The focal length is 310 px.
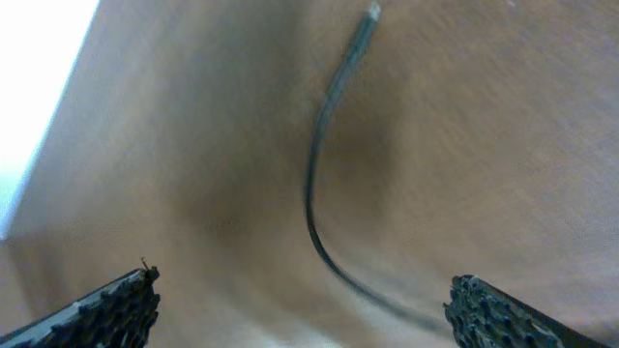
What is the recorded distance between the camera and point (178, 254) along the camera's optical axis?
0.331 m

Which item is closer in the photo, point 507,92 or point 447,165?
point 507,92

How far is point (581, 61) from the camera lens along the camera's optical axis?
130mm

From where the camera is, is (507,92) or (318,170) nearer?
(507,92)

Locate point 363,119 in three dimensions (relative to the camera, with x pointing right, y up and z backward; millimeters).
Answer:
(34, 33, -189)

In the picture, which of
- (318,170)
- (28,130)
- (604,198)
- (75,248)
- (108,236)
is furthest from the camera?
(75,248)

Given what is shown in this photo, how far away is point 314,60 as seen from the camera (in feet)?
0.659

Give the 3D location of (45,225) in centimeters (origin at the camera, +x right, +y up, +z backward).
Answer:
(-48.3, -9.7, -57.6)

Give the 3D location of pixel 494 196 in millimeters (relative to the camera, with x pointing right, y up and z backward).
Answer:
(94, -12, -156)

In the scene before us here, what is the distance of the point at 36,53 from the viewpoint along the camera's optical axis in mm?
363

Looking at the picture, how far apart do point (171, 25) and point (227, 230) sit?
18.9 cm

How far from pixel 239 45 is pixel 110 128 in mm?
231

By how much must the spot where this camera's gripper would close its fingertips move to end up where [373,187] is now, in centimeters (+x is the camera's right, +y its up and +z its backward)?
(4.1, 2.7, -9.8)

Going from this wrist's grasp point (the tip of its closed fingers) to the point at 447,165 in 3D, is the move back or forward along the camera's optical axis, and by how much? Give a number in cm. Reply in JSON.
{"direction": "forward", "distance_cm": 7.2}

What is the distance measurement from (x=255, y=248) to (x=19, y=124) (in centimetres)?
44.5

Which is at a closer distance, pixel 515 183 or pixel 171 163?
pixel 515 183

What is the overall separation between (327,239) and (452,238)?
0.081 meters

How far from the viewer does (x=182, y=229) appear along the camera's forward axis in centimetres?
32.0

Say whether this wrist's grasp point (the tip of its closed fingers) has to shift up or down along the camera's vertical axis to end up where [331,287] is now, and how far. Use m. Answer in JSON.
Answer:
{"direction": "down", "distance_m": 0.046}

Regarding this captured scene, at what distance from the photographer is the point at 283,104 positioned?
221 millimetres

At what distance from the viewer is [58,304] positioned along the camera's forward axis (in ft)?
2.022

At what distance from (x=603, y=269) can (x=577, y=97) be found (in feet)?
0.250

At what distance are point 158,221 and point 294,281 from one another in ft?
0.613

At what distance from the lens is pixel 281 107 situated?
0.222 m

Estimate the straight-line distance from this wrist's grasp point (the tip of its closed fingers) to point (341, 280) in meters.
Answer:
0.131

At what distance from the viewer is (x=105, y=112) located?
0.372m

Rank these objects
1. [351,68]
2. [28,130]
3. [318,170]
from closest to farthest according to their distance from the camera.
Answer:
1. [351,68]
2. [318,170]
3. [28,130]
